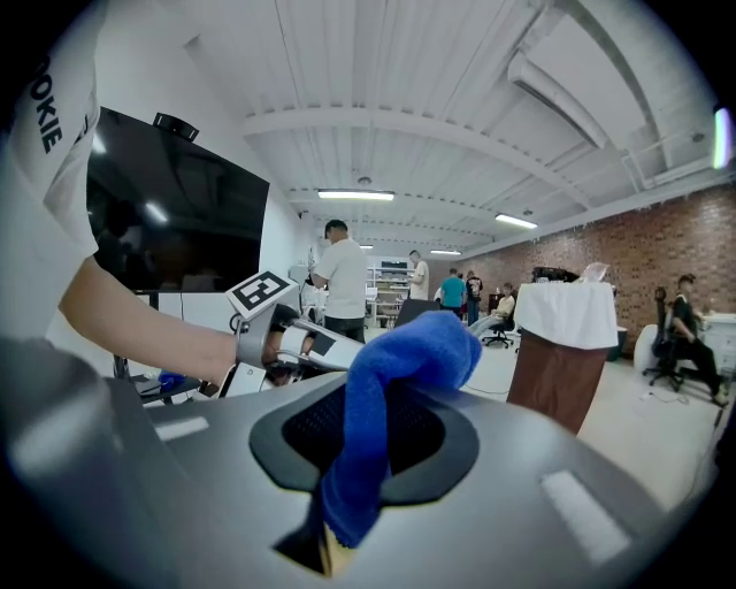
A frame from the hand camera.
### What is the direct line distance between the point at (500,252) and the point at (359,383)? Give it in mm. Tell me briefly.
The point at (500,252) and the point at (359,383) sit about 5891 millimetres from each other.

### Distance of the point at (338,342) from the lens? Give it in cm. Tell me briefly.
The estimated depth of the point at (338,342) from the camera is 15.3 centimetres.

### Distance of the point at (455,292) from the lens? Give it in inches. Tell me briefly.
Relative to the camera, the point at (455,292) sits at a depth of 152.6 inches.

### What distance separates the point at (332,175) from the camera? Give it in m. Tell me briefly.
The range from the camera to the point at (332,175) is 2.557 metres.

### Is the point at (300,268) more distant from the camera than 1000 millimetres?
Yes.

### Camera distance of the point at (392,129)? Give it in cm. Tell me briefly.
The point at (392,129) appears at a camera distance of 145.6 centimetres.

